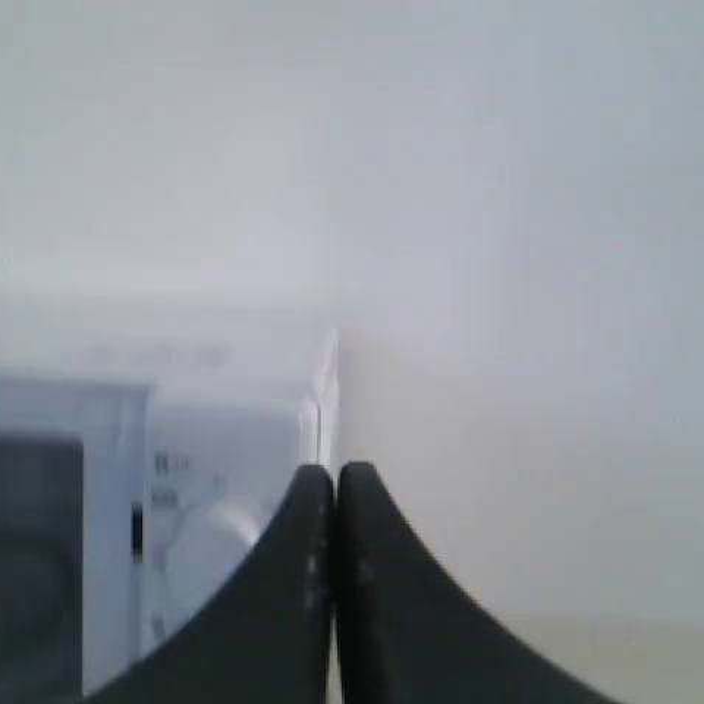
Input: The gripper needs to line up with the microwave at (106, 512); what side-to-side move does that take? Roughly is fine.
Output: Close to 11 centimetres to the left.
Input: By how much should the gripper move forward to bring its tips level with the microwave at (106, 512)? Roughly is fine.
Output: Approximately 19 centimetres.
